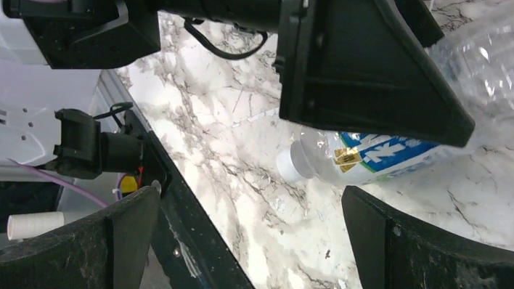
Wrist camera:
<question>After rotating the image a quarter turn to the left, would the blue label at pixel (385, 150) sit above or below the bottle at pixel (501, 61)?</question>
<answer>Below</answer>
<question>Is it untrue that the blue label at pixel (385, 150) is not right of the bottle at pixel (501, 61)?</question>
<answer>No</answer>
